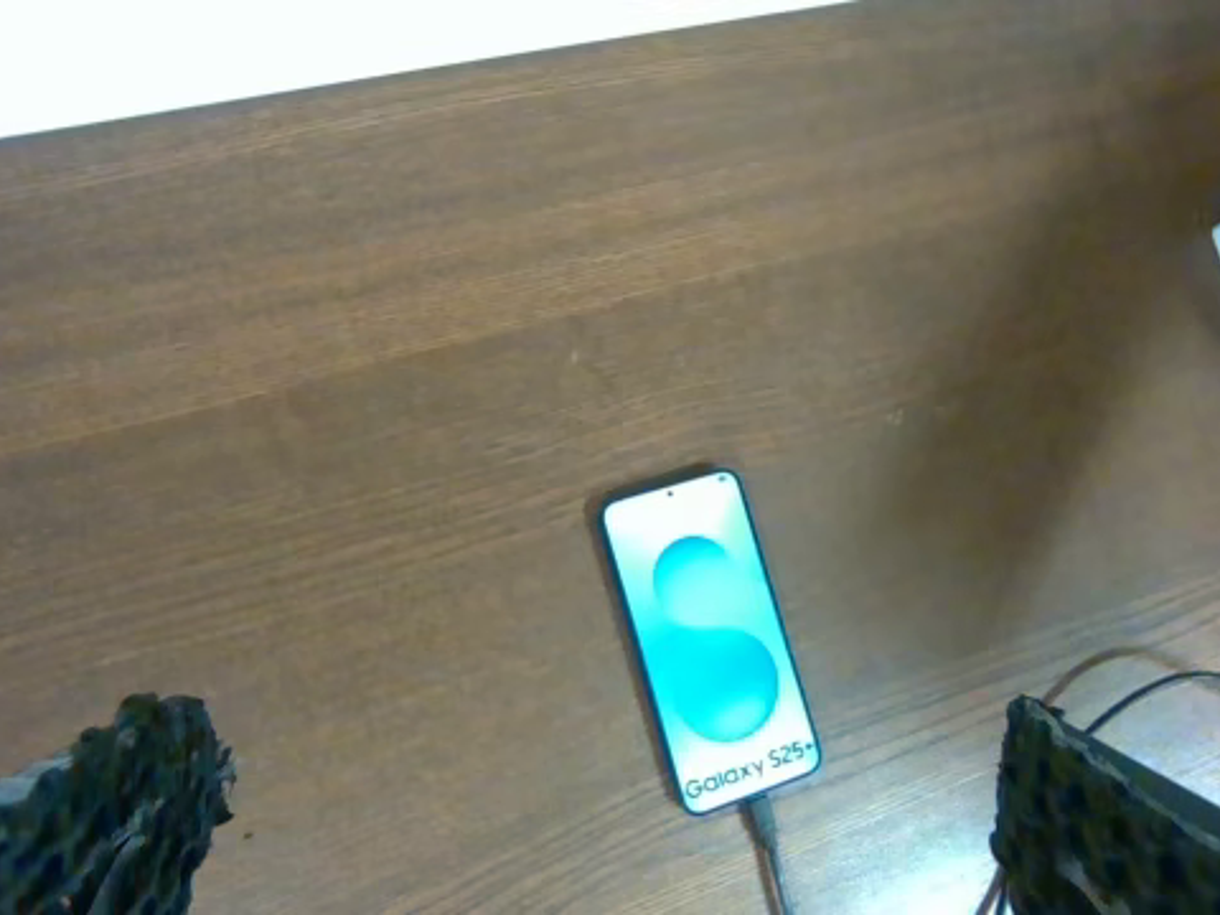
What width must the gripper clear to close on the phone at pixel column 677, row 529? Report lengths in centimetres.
Around 7.4 centimetres.
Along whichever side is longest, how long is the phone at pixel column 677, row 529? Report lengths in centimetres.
Around 15.6 centimetres.
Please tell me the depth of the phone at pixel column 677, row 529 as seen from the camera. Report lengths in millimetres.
Around 416 millimetres.
